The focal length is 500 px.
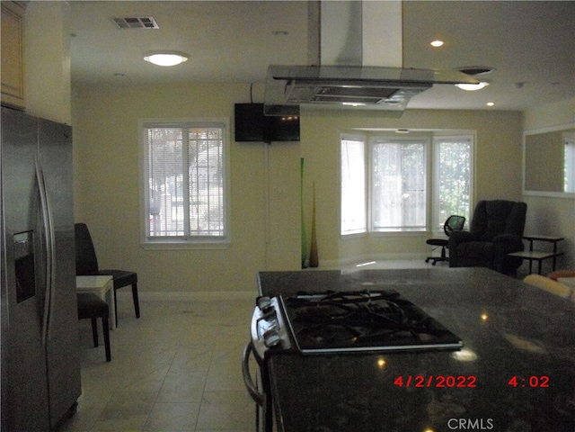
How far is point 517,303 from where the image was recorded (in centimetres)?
205

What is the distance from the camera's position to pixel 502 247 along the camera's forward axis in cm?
670

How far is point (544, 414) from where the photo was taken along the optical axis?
108cm

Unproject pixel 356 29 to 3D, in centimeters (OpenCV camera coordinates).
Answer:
(29, -79, 214)

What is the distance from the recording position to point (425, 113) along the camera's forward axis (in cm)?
801

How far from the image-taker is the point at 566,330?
167cm

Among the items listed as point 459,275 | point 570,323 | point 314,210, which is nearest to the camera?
point 570,323

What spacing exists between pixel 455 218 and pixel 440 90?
2.80 metres

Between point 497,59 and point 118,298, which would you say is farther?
point 118,298

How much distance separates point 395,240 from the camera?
8.77 metres

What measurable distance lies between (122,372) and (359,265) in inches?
203

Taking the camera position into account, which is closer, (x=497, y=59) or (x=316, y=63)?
(x=316, y=63)

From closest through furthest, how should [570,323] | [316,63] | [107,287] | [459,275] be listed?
[570,323] → [316,63] → [459,275] → [107,287]

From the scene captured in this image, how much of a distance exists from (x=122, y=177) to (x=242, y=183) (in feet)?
4.44

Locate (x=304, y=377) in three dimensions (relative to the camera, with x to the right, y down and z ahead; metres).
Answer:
(0.04, 0.40, 1.25)

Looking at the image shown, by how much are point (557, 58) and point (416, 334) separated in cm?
395

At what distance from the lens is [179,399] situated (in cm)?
315

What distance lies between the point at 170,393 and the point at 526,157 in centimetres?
688

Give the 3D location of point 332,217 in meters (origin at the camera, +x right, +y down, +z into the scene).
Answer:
(0.72, 0.02, 8.02)

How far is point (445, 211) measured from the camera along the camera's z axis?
8.76 m

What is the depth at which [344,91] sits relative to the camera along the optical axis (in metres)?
2.13

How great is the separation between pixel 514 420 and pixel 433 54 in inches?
150
